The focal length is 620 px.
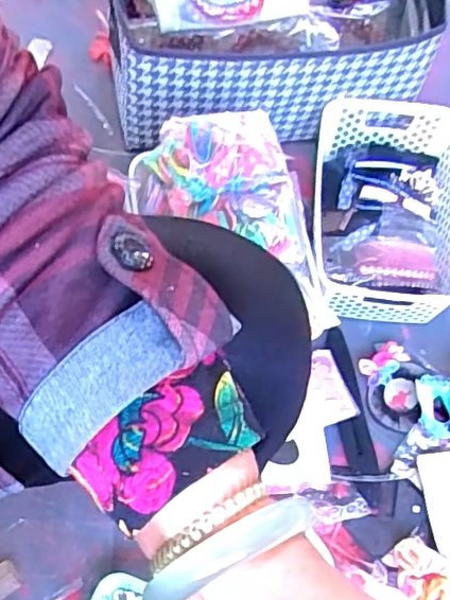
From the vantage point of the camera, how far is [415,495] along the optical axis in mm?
723

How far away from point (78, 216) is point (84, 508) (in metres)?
0.536

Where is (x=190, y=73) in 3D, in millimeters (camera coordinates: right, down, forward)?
(-43, -263, 802)

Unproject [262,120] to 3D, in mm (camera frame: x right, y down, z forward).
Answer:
(40, -190, 729)

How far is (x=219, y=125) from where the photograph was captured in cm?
70.4

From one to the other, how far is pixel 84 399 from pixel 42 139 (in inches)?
4.40

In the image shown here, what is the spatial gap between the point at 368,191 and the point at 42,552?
625 mm

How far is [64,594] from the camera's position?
2.117 feet

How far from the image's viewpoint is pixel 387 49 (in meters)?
0.807

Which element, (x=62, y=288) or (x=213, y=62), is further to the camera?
(x=213, y=62)

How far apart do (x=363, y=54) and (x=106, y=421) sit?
2.313ft

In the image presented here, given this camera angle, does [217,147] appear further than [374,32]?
No

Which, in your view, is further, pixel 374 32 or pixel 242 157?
pixel 374 32

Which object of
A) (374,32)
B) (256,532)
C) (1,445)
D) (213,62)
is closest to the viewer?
(256,532)

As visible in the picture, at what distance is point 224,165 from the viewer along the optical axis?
702 millimetres

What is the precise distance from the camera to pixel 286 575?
0.643ft

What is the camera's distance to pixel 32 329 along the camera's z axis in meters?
0.233

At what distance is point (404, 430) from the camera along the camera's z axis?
776mm

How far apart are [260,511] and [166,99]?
2.375ft

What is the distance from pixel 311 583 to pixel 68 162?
0.193 metres

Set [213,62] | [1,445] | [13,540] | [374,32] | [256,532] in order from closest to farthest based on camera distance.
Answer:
[256,532] < [1,445] < [13,540] < [213,62] < [374,32]

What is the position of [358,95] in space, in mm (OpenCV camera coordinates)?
(173, -259, 888)

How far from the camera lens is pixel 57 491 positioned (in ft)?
2.302
